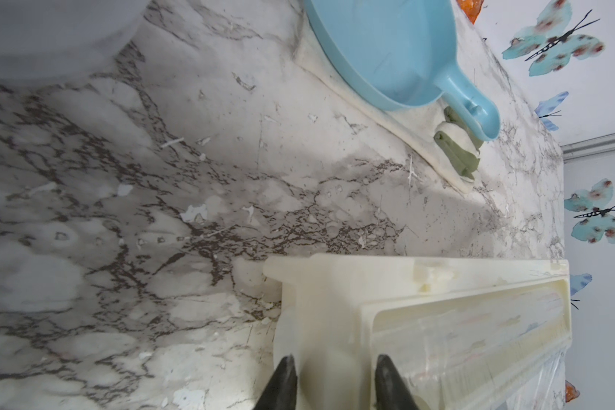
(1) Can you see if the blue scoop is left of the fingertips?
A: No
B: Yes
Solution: A
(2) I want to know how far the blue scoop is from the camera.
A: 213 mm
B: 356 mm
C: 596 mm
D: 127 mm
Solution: A
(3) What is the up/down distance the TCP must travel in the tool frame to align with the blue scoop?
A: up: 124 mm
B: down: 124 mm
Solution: A
